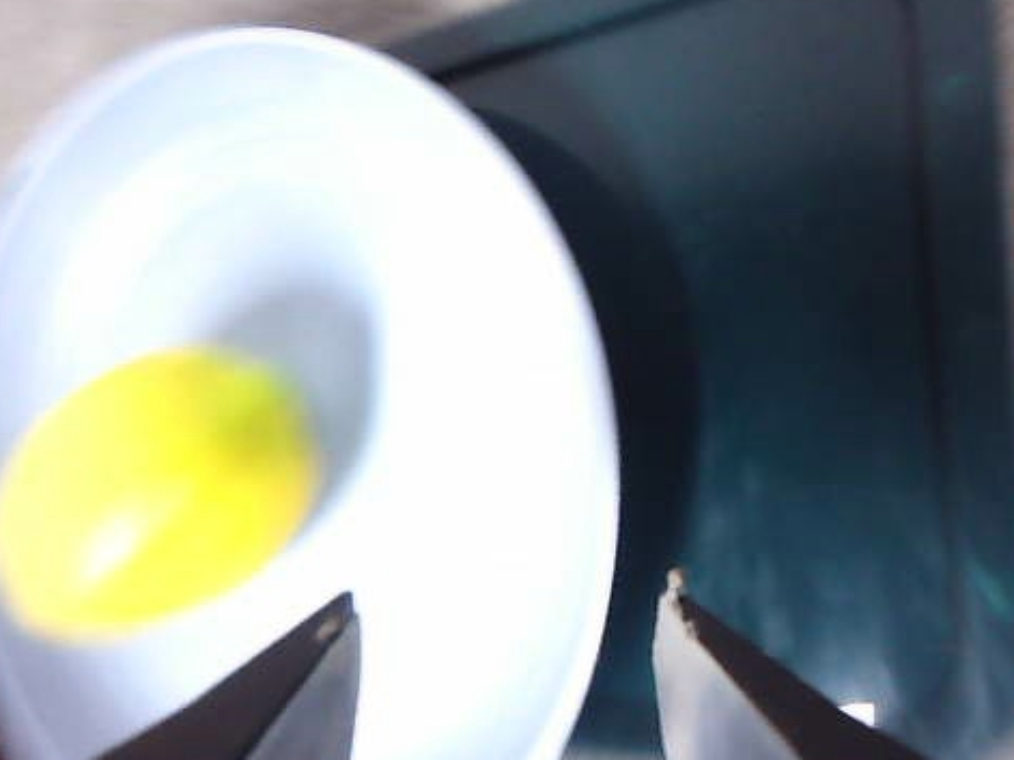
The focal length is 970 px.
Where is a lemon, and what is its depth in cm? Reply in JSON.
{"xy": [171, 476], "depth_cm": 19.0}
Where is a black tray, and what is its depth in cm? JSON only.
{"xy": [748, 115], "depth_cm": 18.2}
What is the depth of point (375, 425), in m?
0.222
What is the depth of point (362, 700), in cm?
22.8
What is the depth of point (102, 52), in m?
0.271
